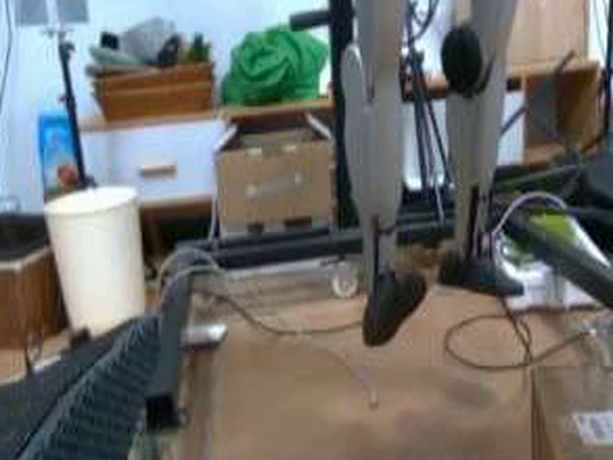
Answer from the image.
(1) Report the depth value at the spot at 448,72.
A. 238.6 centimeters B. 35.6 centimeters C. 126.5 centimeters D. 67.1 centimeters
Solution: C. 126.5 centimeters
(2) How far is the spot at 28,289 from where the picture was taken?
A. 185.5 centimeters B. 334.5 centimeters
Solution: A. 185.5 centimeters
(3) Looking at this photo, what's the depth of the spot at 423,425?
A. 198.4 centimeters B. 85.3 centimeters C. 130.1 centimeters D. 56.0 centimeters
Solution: C. 130.1 centimeters
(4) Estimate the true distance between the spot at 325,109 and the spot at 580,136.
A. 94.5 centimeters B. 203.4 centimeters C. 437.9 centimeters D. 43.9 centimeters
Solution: A. 94.5 centimeters
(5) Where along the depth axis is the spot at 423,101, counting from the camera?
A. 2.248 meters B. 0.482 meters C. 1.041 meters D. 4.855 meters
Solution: A. 2.248 meters
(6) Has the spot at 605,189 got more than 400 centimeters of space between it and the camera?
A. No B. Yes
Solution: A. No
